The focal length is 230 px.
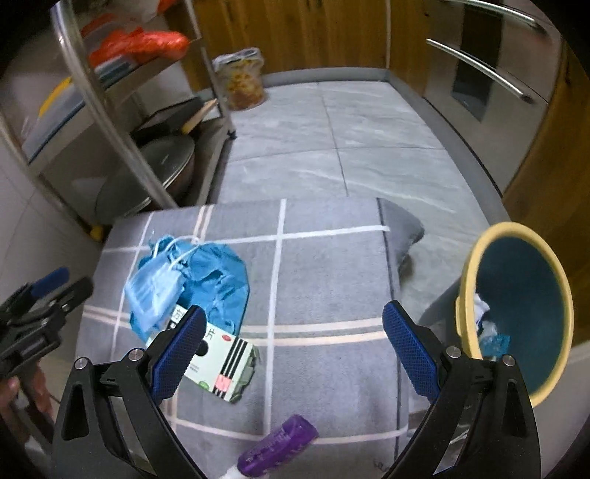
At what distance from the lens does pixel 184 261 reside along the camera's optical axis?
0.267 meters

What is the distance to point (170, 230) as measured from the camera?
1.078 feet

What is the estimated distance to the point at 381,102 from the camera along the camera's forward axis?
0.917 metres

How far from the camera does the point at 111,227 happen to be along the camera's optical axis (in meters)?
0.391

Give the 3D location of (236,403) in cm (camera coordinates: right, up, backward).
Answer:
(-6.4, -17.2, -19.4)

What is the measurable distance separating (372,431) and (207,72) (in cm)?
98.4

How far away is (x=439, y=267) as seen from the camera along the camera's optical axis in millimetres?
474

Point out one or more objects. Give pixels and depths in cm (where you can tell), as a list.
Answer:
- grey tiled floor (332,146): 74.7 cm
- steel shelf rack (110,92)
- flat white-and-green printed carton (217,372): 19.6 cm

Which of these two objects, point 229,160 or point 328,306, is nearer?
point 328,306

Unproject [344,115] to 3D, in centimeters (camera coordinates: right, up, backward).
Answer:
(21.2, 55.6, -86.3)

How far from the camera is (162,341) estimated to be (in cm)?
7.2

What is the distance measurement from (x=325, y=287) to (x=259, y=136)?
2.581 feet

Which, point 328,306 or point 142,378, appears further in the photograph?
point 328,306

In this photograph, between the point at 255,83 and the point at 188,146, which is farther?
the point at 255,83

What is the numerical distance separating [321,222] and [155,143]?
561 mm

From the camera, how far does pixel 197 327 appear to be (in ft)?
0.314

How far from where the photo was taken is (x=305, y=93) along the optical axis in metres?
1.039

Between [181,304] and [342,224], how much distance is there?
0.760 feet
